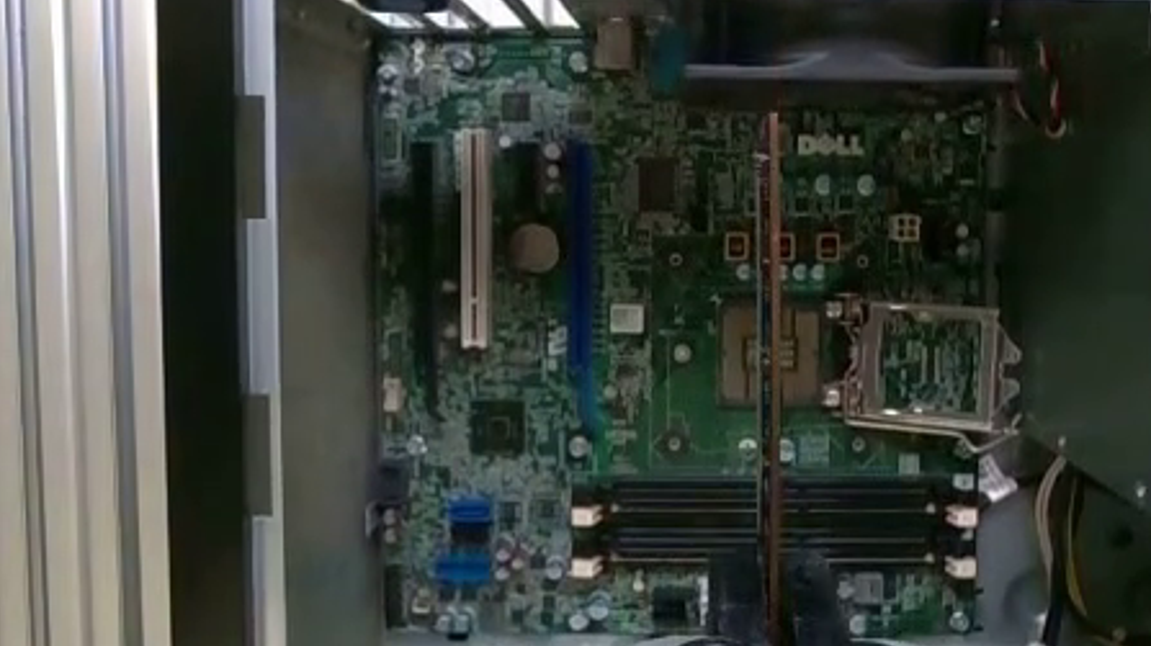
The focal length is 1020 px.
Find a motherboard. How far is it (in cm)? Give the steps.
Pixel: (572, 235)
Endpoints: (380, 336), (1003, 340)
Apparent span = √((1003 - 380)² + (340 - 336)²) = 623 px
True span ≈ 24.4 cm
Distance from the camera = focal length · true span / apparent span = 1020 · 24.4 / 623 = 39.9 cm
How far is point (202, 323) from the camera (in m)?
0.26
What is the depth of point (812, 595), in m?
0.15
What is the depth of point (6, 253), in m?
0.42
